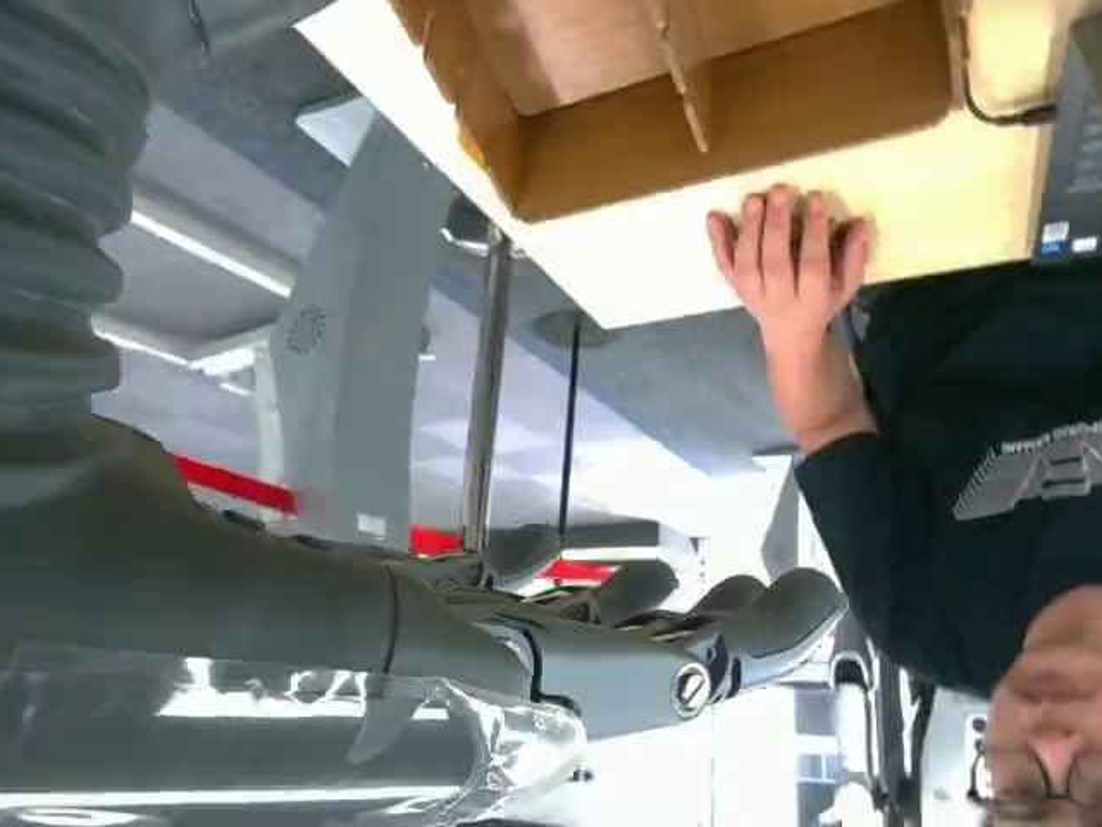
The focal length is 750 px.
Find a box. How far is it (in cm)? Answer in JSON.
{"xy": [627, 99], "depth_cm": 34.6}
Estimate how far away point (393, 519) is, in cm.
136.2
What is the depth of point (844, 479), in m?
0.832
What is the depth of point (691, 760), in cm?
456.0
